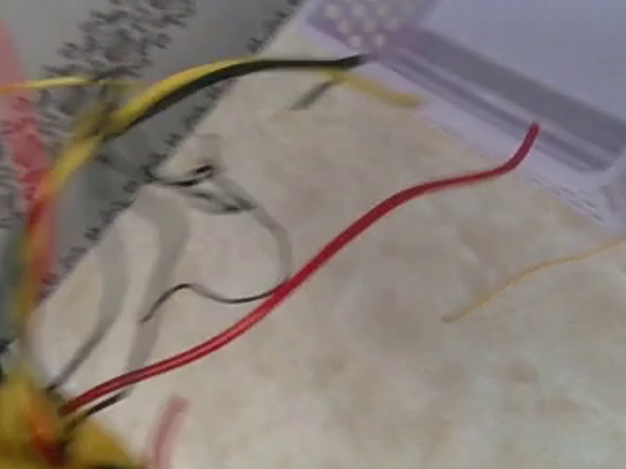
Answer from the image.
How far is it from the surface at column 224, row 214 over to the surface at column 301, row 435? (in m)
0.197
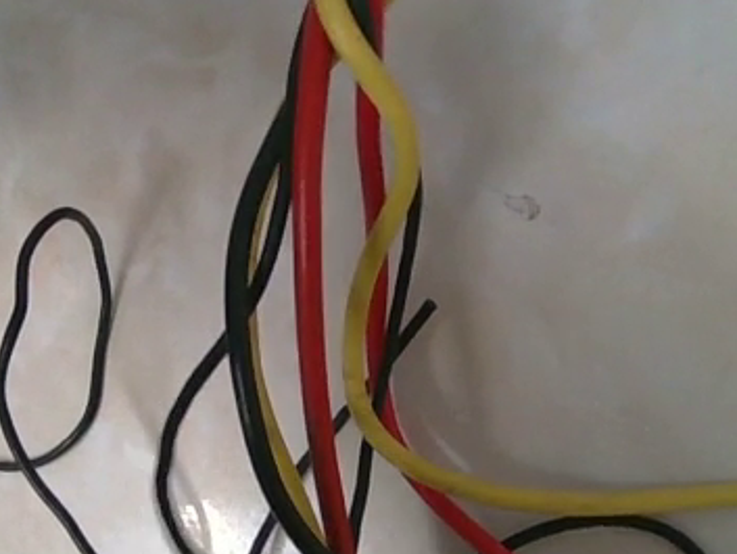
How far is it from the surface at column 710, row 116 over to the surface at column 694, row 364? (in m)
0.035
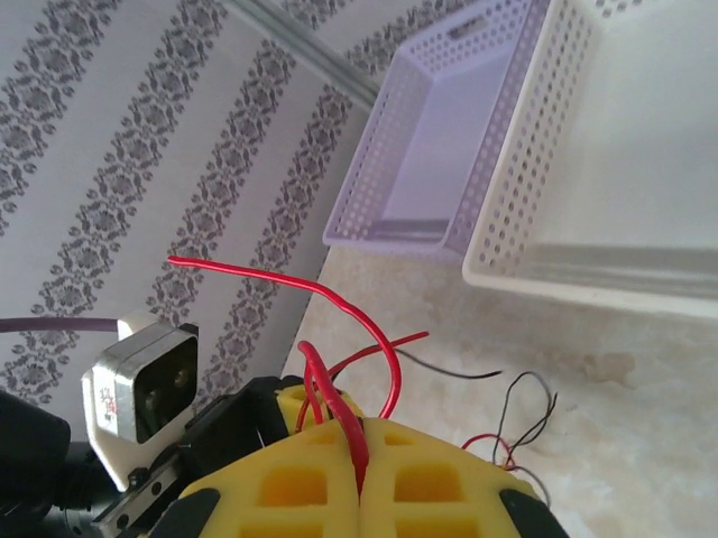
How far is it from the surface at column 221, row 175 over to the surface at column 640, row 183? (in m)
0.601
